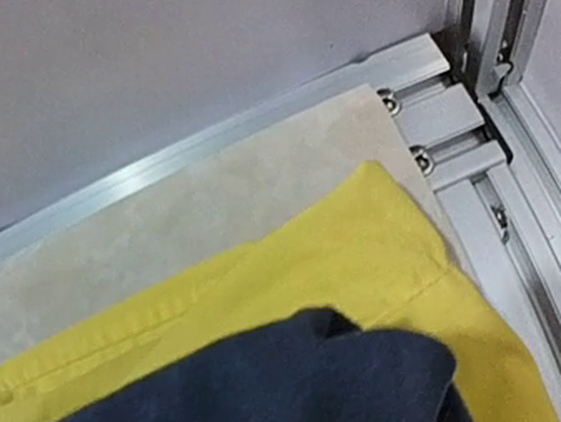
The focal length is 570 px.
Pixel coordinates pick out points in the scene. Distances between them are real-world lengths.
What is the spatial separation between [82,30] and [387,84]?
0.426 feet

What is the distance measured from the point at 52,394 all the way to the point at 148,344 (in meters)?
0.049

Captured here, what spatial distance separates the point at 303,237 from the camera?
15.7 cm

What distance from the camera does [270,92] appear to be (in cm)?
24.3

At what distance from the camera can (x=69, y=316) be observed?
0.699 feet

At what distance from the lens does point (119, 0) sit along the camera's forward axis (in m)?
0.167

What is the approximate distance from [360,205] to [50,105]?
0.117 meters

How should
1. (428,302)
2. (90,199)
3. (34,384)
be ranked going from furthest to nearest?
(90,199)
(34,384)
(428,302)

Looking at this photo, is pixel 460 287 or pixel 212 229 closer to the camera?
pixel 460 287

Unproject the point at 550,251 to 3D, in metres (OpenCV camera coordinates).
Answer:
(0.108, 0.013, 0.210)

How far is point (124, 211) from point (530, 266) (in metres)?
0.163

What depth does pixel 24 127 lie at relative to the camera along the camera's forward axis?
0.651 feet

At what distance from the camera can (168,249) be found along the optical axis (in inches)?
8.46

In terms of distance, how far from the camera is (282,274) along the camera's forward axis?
0.153m

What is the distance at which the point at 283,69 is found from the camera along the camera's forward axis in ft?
0.768

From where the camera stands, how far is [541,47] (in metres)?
0.226

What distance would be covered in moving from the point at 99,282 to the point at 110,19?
10.3 centimetres

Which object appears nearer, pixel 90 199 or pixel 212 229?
pixel 212 229

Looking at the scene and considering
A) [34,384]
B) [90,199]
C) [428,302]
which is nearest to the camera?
[428,302]

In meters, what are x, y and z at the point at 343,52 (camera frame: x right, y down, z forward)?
(0.028, -0.068, 0.241)

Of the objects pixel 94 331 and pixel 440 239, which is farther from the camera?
pixel 94 331

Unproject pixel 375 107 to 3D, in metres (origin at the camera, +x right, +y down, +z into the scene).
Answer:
(0.038, -0.040, 0.220)

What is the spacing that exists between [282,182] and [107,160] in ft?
0.262
